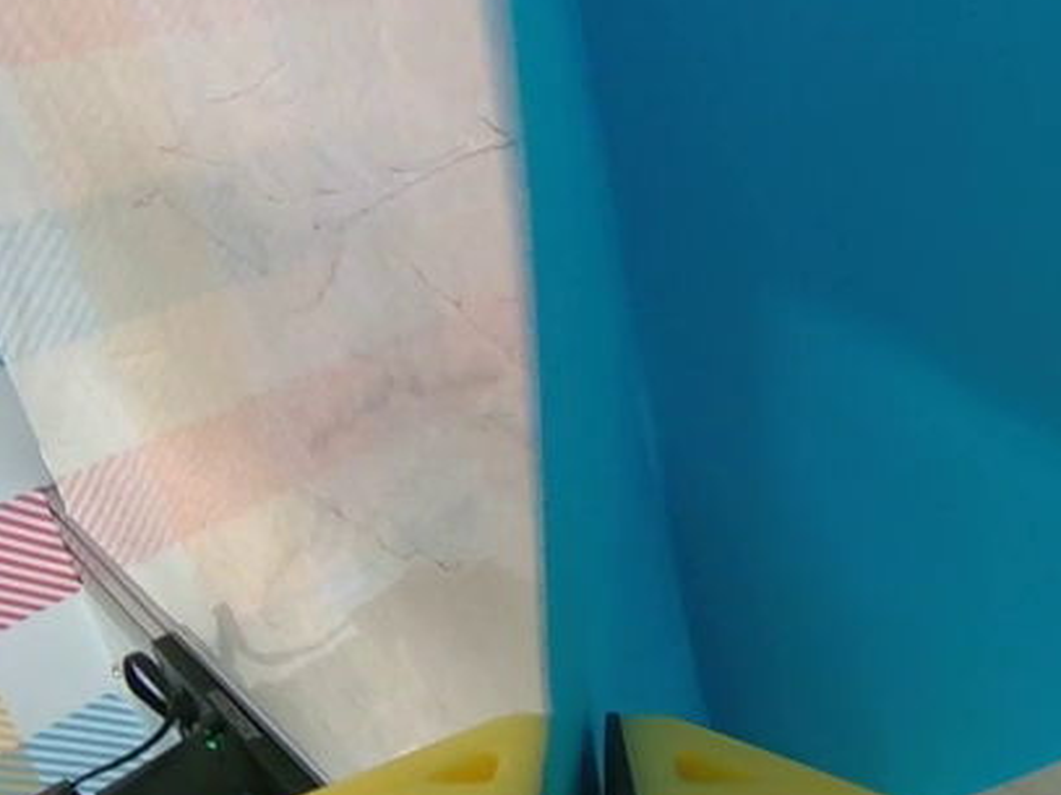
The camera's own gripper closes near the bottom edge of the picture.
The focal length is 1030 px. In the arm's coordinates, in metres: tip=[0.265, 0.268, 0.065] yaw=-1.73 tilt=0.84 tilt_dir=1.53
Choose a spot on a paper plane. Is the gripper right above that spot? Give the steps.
Paper plane: pixel (947, 220)
Where the gripper would land: (913, 511)
Offset right in the image ≈ -0.003 m
Offset up in the image ≈ 0.036 m
Image right, in the arm's axes = (cos(yaw), sin(yaw)) = (cos(-1.73), sin(-1.73)) = (-0.159, -0.987)
Image up, in the arm's axes = (-sin(yaw), cos(yaw)) = (0.987, -0.159)
Move = offset right · image right + offset up · image up = -0.003 · (-0.159, -0.987) + 0.036 · (0.987, -0.159) = (0.036, -0.003) m
Target = tip + move = (0.265, 0.268) + (0.036, -0.003) = (0.301, 0.265) m
Length of the move = √(0.036² + (-0.003)²) = 0.036 m
Lined up (within 0.02 m)? 0.036 ≥ 0.02, so no
